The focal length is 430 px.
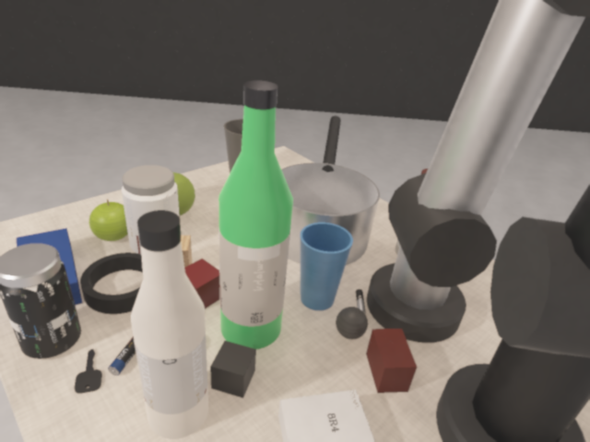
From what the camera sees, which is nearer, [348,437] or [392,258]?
[348,437]

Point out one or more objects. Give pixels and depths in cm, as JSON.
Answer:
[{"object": "block", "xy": [390, 360], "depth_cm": 46.3}, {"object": "key", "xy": [88, 377], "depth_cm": 46.1}, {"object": "jar", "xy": [39, 300], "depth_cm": 43.2}, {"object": "battery", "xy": [123, 358], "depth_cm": 47.1}]

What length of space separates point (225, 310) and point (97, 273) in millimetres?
208

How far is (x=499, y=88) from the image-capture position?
401mm

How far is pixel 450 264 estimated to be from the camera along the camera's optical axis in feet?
1.59

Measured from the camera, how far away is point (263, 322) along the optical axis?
0.49 metres

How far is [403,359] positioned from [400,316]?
0.248 ft

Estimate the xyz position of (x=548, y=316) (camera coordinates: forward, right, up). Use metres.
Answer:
(0.295, 0.173, -0.065)

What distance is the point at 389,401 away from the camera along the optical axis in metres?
0.47

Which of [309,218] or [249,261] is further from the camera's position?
[309,218]

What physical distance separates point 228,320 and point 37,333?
197 millimetres

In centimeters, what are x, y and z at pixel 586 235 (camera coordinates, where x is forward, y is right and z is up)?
(28.8, 19.4, -1.0)

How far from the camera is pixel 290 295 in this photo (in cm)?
59.8

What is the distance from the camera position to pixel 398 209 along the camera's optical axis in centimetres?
52.8

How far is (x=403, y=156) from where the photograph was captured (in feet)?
8.68

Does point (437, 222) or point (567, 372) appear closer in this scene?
point (567, 372)

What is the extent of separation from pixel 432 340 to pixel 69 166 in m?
2.14

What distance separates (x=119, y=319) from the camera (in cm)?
53.6
